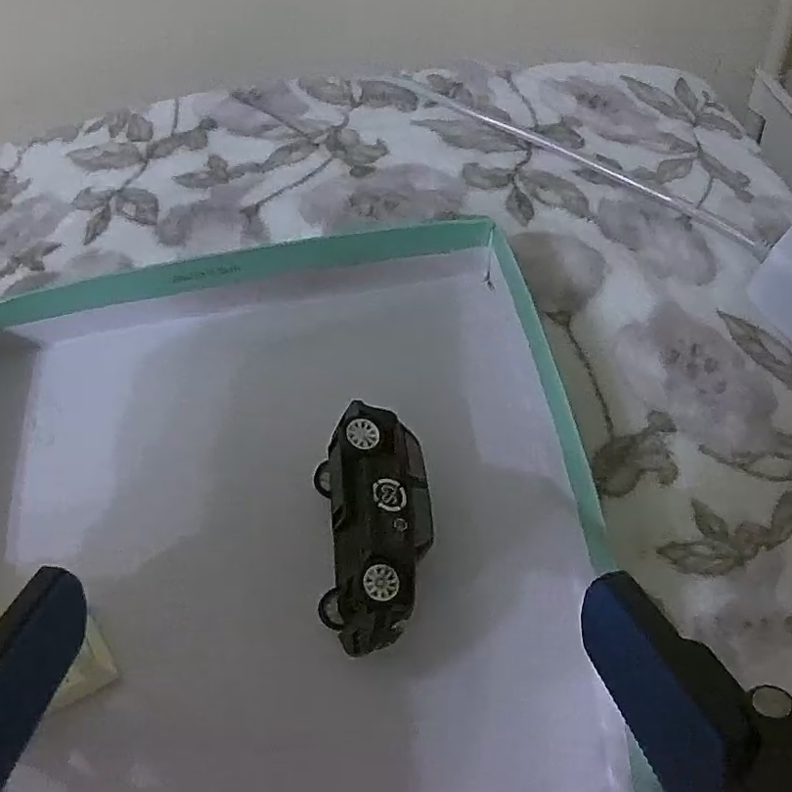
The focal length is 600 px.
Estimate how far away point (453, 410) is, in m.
0.210
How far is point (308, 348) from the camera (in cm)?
22.9
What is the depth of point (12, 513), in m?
0.206
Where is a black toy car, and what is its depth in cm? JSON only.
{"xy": [369, 477], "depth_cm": 16.7}
